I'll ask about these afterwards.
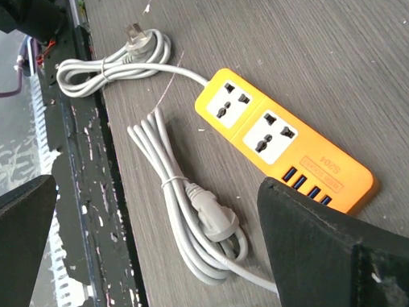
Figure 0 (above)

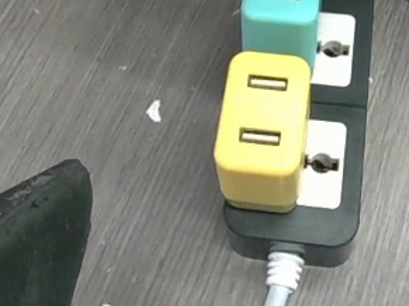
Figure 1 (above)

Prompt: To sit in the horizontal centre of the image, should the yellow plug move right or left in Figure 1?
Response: left

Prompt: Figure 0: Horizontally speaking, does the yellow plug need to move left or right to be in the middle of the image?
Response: left

